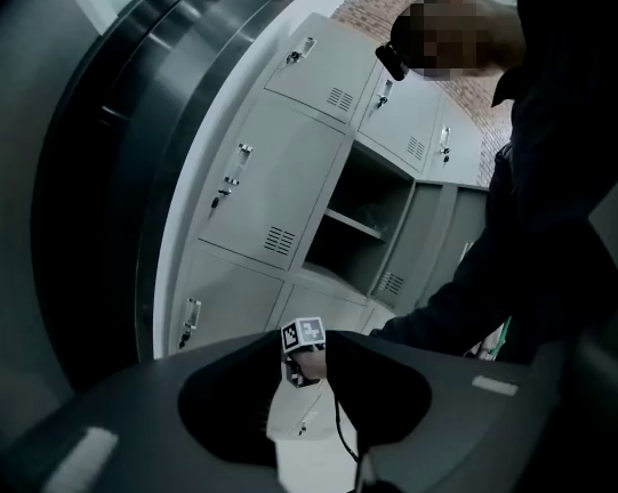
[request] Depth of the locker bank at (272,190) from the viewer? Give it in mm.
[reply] 428 mm
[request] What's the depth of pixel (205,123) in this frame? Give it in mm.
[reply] 312 mm
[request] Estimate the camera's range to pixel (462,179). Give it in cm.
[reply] 54.3 cm
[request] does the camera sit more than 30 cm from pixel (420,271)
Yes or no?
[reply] yes
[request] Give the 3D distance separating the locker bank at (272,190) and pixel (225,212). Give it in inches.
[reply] 5.3 in
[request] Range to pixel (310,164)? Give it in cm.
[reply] 43.5 cm
